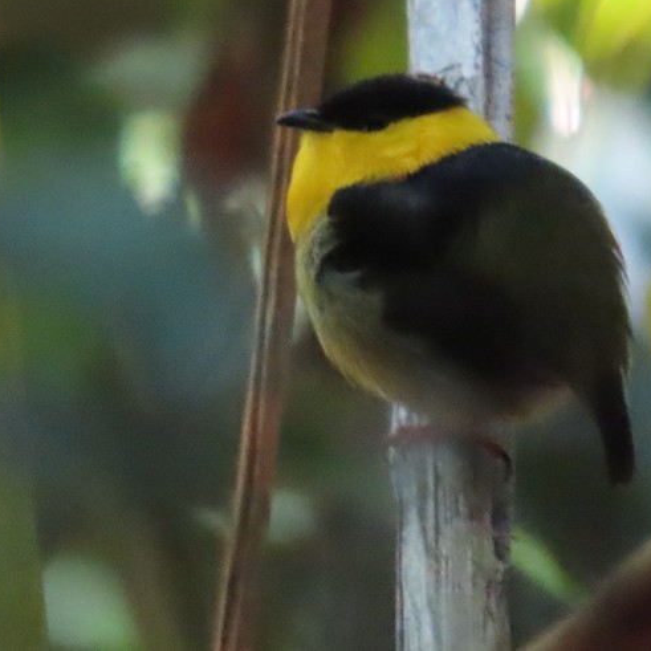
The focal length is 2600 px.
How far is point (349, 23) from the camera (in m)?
0.587
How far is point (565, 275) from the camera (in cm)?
48.5
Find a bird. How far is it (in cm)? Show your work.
Position in the image: (455, 264)
Endpoints: (302, 109), (630, 477)
Size in the image = √((630 - 302)² + (477 - 109)²) = 493 px
Actual size ≈ 9.3 cm
Depth = focal length × actual size / size in the image = 2600 × 9.3 / 493 = 49.0 cm
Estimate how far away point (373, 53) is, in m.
0.582
